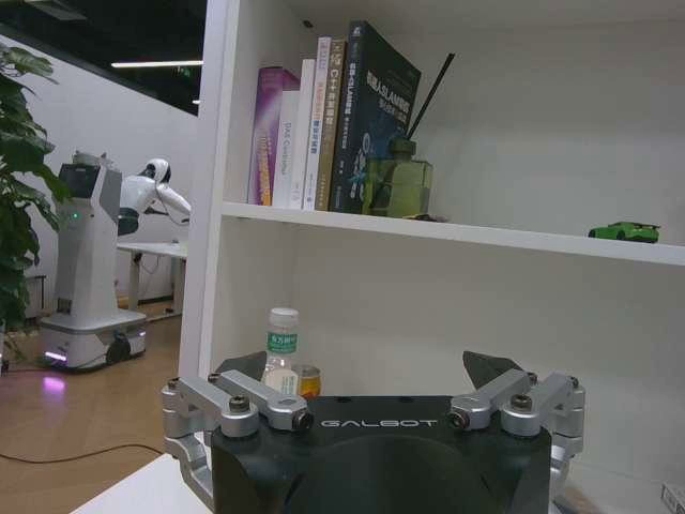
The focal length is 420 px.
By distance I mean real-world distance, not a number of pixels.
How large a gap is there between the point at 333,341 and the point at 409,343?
0.475ft

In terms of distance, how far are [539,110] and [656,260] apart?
33.9 cm

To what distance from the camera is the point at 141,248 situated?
136.95 inches

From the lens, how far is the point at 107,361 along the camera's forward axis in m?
2.72

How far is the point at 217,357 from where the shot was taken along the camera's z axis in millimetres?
619

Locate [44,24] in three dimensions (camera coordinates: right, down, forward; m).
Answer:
(-4.252, -3.386, 5.945)

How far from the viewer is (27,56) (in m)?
2.02

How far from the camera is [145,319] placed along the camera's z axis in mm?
2989

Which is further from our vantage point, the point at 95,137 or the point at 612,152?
the point at 95,137

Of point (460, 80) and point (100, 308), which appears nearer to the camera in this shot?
point (460, 80)

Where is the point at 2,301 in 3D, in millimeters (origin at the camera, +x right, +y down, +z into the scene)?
(-1626, 188, 1989)

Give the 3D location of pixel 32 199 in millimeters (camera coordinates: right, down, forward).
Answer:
(-1526, -306, 2046)

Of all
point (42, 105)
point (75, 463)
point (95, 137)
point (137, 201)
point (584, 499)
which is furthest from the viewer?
point (95, 137)

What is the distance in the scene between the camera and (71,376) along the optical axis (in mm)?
2551

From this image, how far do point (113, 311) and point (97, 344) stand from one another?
0.807 ft

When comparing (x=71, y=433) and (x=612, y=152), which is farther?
(x=71, y=433)

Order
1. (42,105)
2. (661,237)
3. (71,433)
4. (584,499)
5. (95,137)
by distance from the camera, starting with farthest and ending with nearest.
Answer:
(95,137), (42,105), (71,433), (661,237), (584,499)

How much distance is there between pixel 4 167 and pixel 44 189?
1.23m

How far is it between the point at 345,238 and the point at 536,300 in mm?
341

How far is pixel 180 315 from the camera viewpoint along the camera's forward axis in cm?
421.3

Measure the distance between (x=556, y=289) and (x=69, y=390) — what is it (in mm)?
2649

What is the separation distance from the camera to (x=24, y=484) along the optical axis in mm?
1574

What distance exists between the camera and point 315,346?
807 mm
